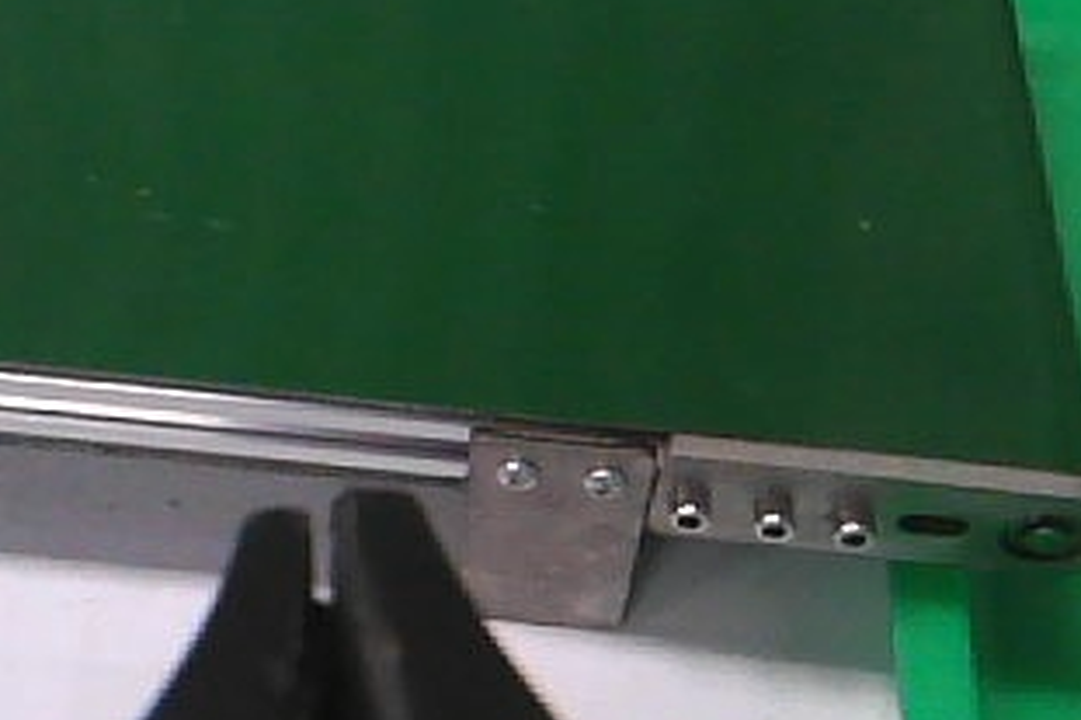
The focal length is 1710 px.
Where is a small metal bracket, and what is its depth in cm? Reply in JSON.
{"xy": [557, 502], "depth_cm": 31.4}
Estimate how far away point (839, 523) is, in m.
0.300
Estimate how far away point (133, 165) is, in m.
0.342
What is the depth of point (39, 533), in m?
0.368
